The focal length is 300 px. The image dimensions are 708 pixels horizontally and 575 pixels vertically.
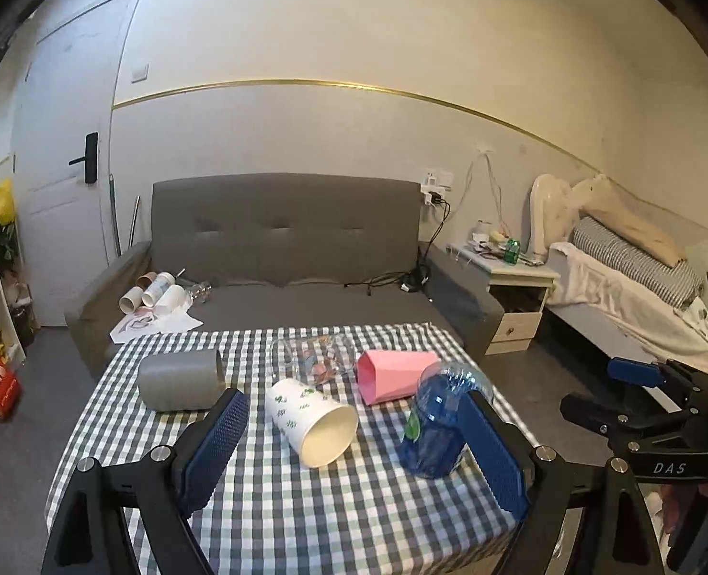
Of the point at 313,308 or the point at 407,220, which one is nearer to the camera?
the point at 313,308

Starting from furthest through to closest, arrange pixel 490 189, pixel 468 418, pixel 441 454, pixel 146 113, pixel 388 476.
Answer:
pixel 490 189
pixel 146 113
pixel 388 476
pixel 441 454
pixel 468 418

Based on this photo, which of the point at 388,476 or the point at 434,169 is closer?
the point at 388,476

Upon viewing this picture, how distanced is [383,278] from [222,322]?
26.97 inches

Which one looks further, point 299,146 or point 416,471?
point 299,146

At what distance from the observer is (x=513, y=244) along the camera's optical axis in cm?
115.0

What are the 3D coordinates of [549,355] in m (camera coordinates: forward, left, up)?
(1.367, -1.102, -0.360)

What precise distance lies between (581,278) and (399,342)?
1246 mm

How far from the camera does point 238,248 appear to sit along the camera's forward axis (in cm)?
111.6

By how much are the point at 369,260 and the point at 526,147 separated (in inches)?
44.16

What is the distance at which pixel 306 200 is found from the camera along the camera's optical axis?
113.7 centimetres

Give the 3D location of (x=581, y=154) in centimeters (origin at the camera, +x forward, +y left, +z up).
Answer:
(138.1, -150.2, 92.8)

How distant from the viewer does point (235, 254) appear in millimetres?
1117

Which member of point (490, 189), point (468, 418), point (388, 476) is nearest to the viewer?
point (468, 418)

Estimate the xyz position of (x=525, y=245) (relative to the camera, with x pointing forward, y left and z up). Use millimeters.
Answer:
(1541, -1021, 268)

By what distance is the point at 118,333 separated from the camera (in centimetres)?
72.7

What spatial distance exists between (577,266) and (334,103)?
137.0cm

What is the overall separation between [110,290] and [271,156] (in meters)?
0.823

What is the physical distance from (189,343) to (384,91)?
124.8 centimetres

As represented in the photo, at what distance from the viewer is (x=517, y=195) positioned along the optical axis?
140.4 cm

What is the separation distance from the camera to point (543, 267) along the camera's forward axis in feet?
4.146

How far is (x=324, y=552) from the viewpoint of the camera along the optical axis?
0.166 m

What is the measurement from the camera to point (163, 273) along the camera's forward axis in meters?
0.987
